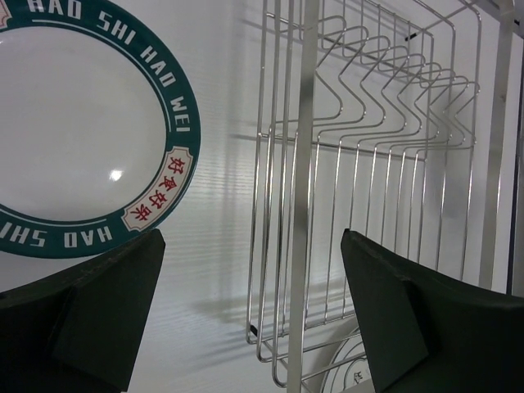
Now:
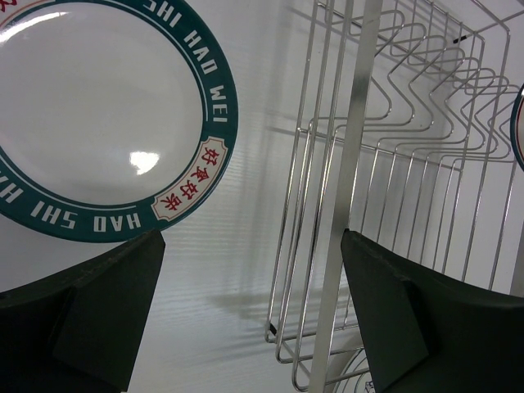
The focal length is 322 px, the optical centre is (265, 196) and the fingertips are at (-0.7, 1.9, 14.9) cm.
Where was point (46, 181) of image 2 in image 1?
[13, 202]
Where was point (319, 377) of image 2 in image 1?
[295, 373]
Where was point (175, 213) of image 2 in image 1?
[146, 223]
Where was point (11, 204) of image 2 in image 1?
out of view
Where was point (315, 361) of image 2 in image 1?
[290, 358]
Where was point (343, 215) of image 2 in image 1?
[303, 212]
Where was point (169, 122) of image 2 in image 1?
[132, 136]
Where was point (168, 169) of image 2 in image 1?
[135, 181]
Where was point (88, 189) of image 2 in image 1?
[56, 207]
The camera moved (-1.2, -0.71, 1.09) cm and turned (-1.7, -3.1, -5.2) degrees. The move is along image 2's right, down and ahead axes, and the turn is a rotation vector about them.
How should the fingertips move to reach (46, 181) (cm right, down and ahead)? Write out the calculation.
Same point in image 1: (13, 202)
Lens distortion: small
Corrected for the turn = (13, 202) rotated by (1.7, 3.1, 5.2) degrees = (41, 171)
Parallax in y = 171 - 181 = -10 px
Pixels from centre = 171 - 196 = -25 px
Depth = (focal length * move down - pixels from centre * move ahead) / parallax = (322 * (-0.71) - (-25) * 1.09) / (-10) = (-228.62 - (-27.25)) / (-10) = -201.37 / (-10) = 20.1 cm
Right of the camera: about -13.8 cm
Down from the camera: about -1.0 cm
Offset = (right, down, depth) - fingertips = (-13.8, -1.0, 20.1) - (-0.7, 1.9, 14.9) = (-13.1, -2.9, 5.2) cm
If I closed now, would that point be between the fingertips? no
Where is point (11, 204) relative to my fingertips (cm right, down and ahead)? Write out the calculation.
Same point in image 1: out of view, so can't triangulate
Depth by eye: about 18.8 cm
Right of the camera: about -15.0 cm
Down from the camera: about 0.4 cm
Offset = (right, down, depth) - fingertips = (-15.0, 0.4, 18.8) - (-0.7, 1.9, 14.9) = (-14.3, -1.5, 3.9) cm
If I closed now, would that point be between the fingertips? no
